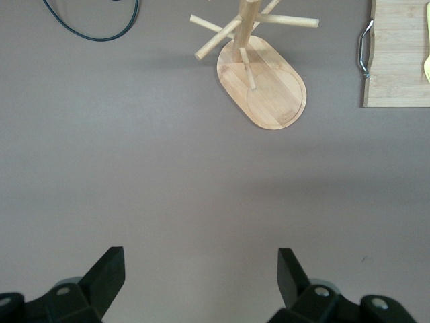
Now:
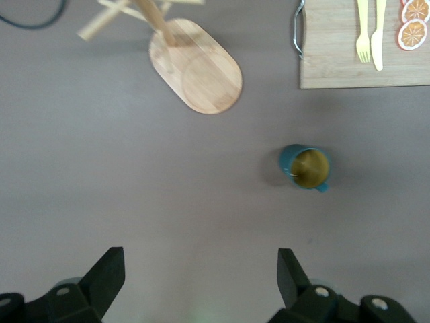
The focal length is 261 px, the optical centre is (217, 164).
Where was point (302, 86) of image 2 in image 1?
[365, 104]
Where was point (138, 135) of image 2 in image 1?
[198, 148]
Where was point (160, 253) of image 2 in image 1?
[211, 266]
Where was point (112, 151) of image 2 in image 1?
[171, 162]
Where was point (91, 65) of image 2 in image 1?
[156, 77]
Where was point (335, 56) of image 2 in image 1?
[401, 76]
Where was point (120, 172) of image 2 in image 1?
[177, 184]
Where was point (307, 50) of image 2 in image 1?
[373, 69]
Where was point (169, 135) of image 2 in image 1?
[230, 149]
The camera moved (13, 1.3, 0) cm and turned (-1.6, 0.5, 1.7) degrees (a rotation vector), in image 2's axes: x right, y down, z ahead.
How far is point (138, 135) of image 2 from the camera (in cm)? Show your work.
Same point in image 1: (198, 148)
Lens distortion: small
Without the rotation = (198, 148) rotated by (1.6, -0.5, -1.7) degrees = (195, 141)
Disparity in x = 195 - 138 = 57 px
Pixels from centre = 195 - 217 = -22 px
Depth = (focal length · move right - pixels from centre · move ahead) / disparity = (261 · 13 - (-22) · 0) / 57 = (3393 - 0) / 57 = 3393 / 57 = 59.5 cm
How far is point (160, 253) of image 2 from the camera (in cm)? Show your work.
Same point in image 1: (211, 266)
Lens distortion: small
Without the rotation = (211, 266) rotated by (1.6, -0.5, -1.7) degrees = (212, 258)
Disparity in x = 212 - 160 = 52 px
Pixels from centre = 212 - 217 = -5 px
Depth = (focal length · move right - pixels from centre · move ahead) / disparity = (261 · 13 - (-5) · 0) / 52 = (3393 - 0) / 52 = 3393 / 52 = 65.2 cm
